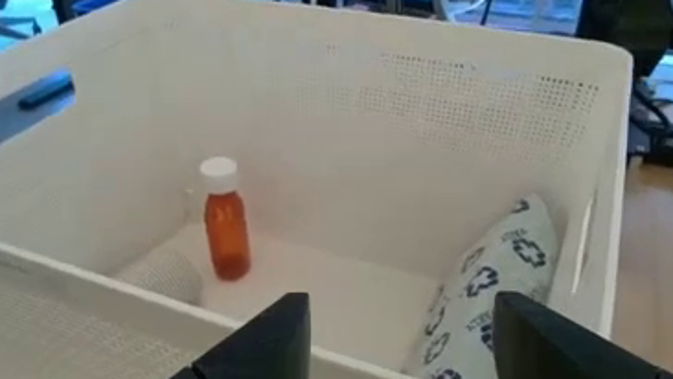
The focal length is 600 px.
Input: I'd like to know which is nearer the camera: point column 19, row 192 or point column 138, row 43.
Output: point column 19, row 192
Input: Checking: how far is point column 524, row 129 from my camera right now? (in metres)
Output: 0.395
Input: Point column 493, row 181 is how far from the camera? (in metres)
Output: 0.422
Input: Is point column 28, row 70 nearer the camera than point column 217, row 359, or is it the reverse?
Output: point column 217, row 359
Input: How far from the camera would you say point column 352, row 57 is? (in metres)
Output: 0.426
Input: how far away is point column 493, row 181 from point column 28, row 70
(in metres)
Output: 0.319
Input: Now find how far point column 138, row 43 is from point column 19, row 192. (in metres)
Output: 0.145
